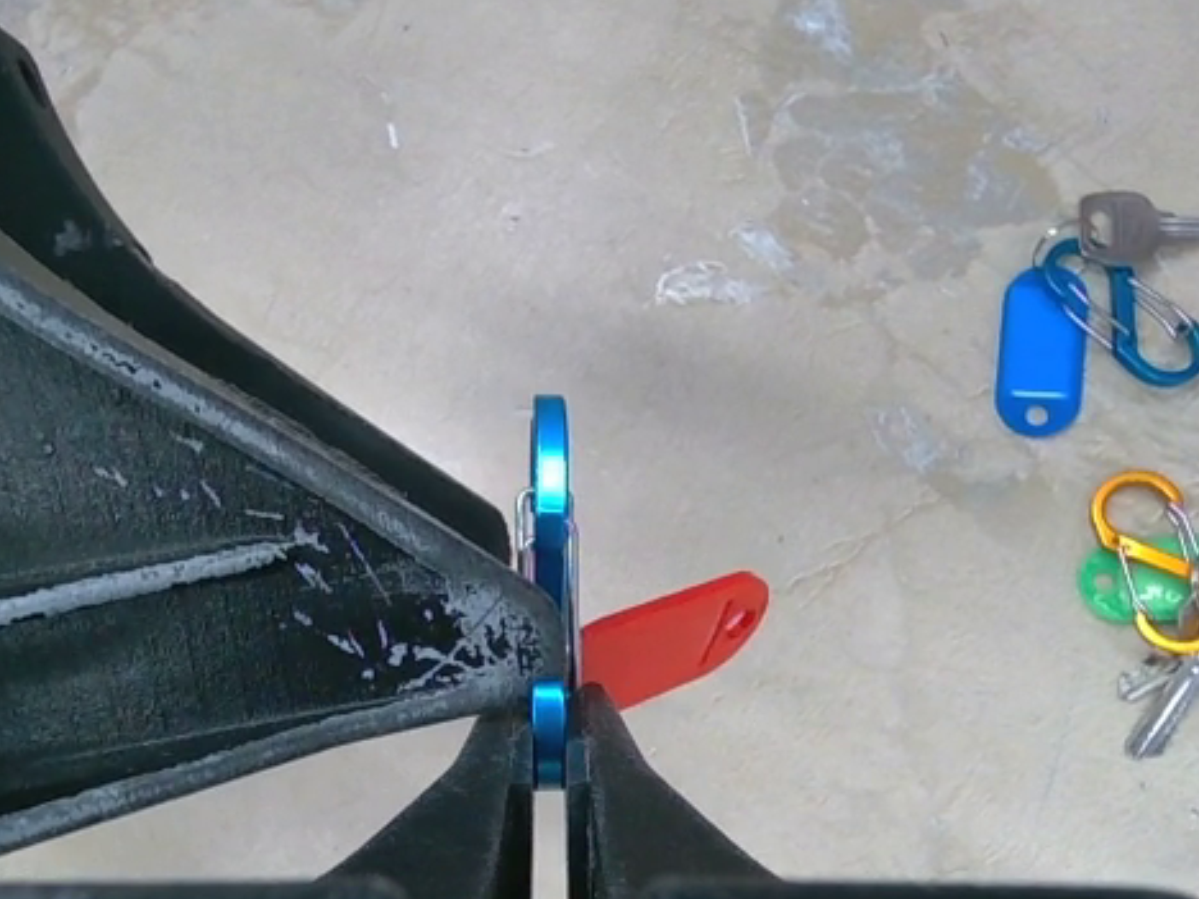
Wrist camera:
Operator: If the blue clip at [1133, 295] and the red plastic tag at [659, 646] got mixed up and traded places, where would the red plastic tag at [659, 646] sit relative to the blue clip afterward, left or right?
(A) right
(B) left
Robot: A
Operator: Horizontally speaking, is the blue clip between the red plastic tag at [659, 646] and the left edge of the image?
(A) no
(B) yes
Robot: A
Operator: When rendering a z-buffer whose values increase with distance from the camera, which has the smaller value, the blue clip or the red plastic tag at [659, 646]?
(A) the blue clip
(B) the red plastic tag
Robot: B
